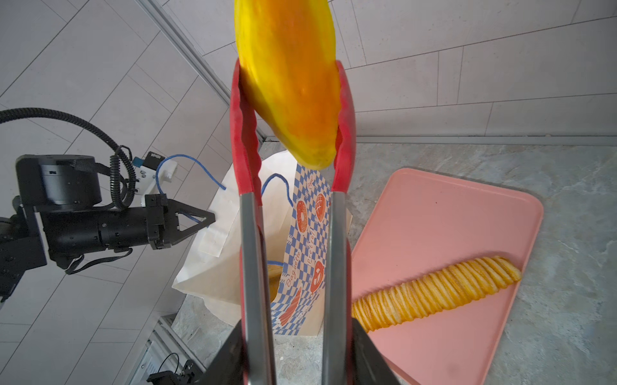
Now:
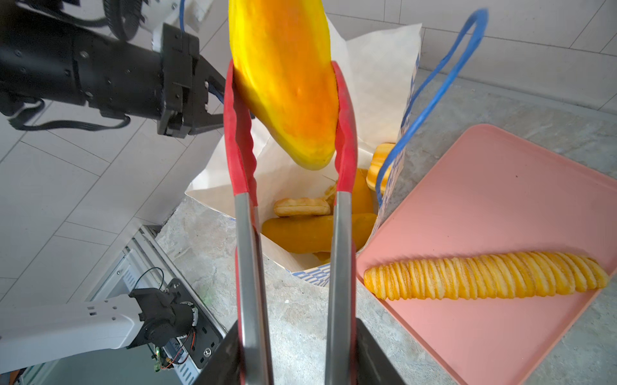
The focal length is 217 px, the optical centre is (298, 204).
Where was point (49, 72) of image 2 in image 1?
[87, 239]
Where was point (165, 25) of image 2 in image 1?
[145, 195]
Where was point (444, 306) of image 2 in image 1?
[403, 330]
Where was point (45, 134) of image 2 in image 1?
[84, 262]
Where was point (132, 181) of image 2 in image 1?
[148, 280]
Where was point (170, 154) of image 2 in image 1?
[176, 250]
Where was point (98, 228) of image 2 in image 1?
[124, 327]
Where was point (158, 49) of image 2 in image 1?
[144, 206]
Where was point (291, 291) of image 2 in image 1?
[284, 347]
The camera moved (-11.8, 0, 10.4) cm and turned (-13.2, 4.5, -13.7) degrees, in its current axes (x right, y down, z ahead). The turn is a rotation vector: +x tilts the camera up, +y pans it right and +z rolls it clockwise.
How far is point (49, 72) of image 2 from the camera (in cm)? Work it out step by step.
In image 1: (87, 239)
Lens distortion: small, but non-square pixels can throw off triangulation
Estimated depth ≈ 16.4 cm
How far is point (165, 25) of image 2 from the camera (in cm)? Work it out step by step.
In image 1: (145, 195)
Lens distortion: small, but non-square pixels can throw off triangulation
Estimated depth ≈ 19.2 cm
